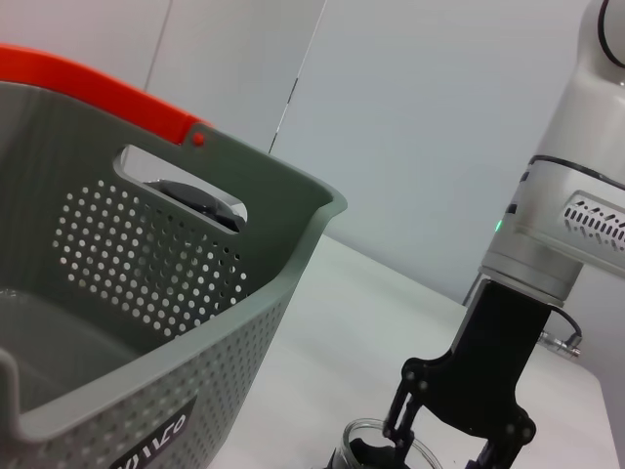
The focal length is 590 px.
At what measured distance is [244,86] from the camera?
781 millimetres

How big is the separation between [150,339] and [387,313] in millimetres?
359

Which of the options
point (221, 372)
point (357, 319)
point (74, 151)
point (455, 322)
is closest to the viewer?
point (221, 372)

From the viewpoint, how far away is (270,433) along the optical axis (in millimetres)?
444

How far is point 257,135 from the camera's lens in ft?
2.900

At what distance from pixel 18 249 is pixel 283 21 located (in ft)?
1.578

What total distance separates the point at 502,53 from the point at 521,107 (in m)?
0.077

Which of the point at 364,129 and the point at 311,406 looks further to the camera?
the point at 364,129

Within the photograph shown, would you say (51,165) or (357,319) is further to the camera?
(357,319)

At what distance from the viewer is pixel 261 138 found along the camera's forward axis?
89.8 centimetres

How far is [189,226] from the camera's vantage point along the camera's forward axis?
434 millimetres

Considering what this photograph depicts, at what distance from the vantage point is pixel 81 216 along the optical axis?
456 millimetres

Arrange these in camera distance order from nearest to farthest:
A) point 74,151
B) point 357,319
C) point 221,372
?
point 221,372
point 74,151
point 357,319

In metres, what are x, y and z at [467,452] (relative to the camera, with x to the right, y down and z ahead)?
(0.139, 0.186, 0.521)

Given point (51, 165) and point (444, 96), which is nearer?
point (51, 165)

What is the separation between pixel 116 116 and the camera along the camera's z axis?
43.6cm

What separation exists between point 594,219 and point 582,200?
12 millimetres

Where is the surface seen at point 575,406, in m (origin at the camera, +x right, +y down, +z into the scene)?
(0.313, 0.197, 0.699)

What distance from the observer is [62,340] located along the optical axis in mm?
446

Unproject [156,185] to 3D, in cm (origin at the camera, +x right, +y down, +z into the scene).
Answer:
(-12.4, -4.4, 49.4)

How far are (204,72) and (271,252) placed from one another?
349mm

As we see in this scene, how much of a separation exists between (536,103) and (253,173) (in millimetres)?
538

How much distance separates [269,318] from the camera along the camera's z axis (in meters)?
0.334
